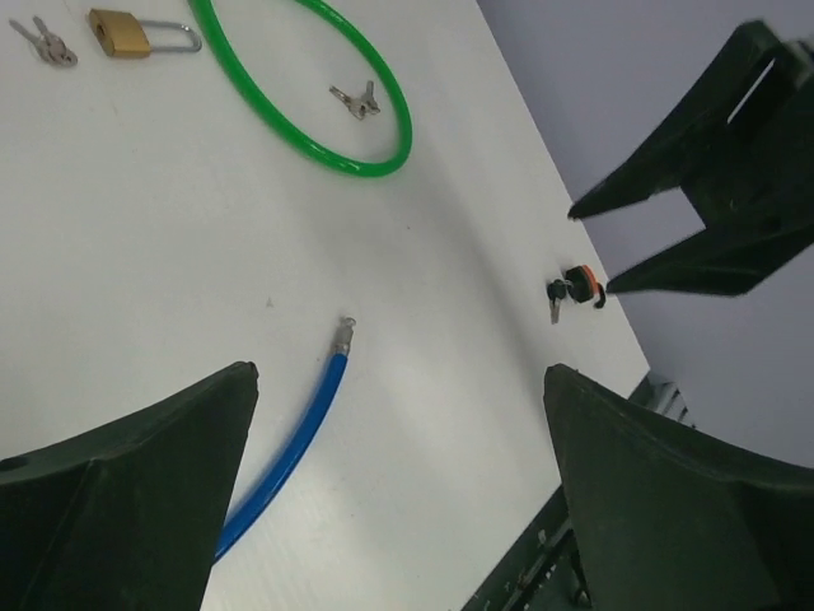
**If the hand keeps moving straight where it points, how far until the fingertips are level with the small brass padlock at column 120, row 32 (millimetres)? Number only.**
268

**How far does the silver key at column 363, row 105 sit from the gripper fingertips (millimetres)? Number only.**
393

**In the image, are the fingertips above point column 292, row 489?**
yes

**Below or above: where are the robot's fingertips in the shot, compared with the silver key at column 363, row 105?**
below

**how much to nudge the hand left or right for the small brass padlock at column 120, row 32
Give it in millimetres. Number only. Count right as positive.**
-188

